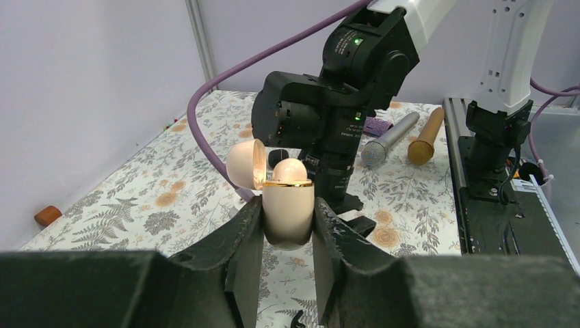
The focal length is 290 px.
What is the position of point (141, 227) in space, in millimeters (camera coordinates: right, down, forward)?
(-268, 107, 522)

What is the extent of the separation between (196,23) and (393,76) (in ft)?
2.635

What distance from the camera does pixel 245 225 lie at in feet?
0.338

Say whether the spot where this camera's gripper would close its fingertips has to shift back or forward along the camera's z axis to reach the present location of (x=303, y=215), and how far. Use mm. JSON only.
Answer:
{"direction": "back", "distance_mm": 31}

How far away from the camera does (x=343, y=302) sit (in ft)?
0.201

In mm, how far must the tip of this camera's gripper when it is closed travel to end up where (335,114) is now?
168

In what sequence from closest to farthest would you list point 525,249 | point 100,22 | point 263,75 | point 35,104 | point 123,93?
point 525,249 < point 35,104 < point 100,22 < point 123,93 < point 263,75

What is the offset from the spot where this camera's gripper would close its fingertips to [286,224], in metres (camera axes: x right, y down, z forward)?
(0.000, 0.004, -0.032)

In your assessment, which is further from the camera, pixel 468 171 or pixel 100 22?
pixel 100 22

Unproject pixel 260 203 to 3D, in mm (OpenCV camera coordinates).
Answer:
(-13, 16, 130)

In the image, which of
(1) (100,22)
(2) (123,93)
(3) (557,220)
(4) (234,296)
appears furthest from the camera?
(2) (123,93)

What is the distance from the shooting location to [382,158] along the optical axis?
1.930 ft

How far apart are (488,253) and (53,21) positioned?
82.4 cm

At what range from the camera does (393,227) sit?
476 millimetres

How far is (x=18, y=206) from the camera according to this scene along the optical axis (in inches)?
20.20

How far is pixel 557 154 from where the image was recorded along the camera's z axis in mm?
582

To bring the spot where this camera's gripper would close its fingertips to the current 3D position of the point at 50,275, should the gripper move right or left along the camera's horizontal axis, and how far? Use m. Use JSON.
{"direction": "left", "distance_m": 0.025}

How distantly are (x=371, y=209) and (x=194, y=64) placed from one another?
727mm

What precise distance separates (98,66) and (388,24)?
62.1 centimetres

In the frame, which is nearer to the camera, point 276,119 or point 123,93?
point 276,119

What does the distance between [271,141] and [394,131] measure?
45.4 centimetres

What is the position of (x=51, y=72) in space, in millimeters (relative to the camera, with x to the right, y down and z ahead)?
(-442, -175, 536)

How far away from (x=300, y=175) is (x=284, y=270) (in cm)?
34.1

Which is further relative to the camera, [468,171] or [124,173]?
[124,173]

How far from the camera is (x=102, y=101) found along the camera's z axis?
63.9 centimetres

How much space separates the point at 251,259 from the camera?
0.330 feet

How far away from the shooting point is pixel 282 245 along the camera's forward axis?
0.396ft
